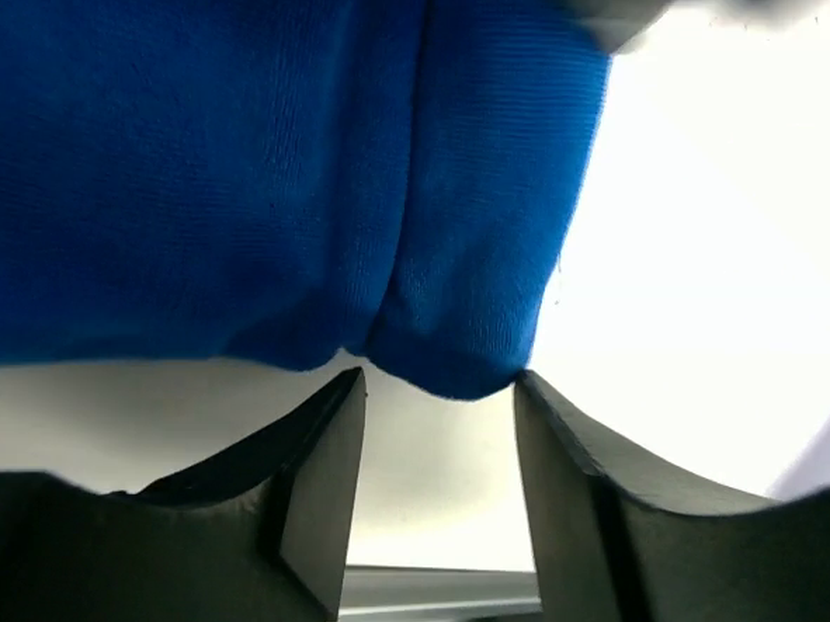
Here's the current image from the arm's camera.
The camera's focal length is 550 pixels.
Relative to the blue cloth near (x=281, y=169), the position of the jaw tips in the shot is lower.
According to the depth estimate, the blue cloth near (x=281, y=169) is 0.12 meters from the camera.
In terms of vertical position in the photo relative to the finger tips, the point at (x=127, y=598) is further down.
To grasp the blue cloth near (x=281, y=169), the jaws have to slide left.
